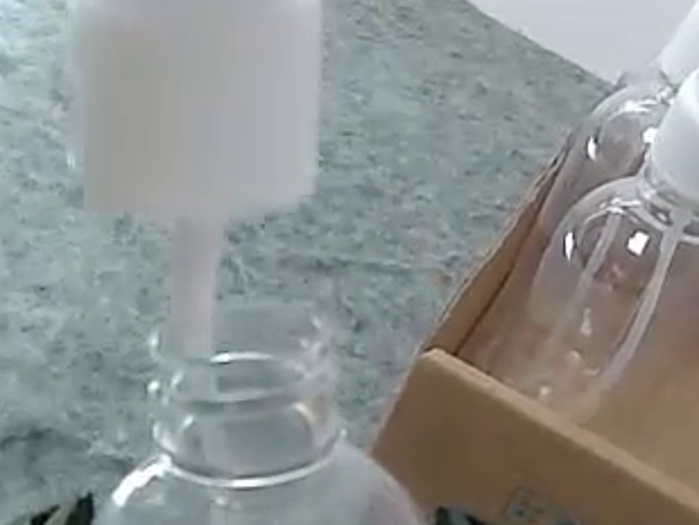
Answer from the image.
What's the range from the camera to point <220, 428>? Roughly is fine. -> 11 cm
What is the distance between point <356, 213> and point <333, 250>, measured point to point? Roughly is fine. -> 3 cm
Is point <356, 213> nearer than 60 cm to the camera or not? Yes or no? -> yes
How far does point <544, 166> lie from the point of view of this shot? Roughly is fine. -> 45 cm
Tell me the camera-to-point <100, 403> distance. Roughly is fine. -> 27 cm
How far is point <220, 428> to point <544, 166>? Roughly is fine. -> 35 cm
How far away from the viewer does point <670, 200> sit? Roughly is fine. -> 21 cm
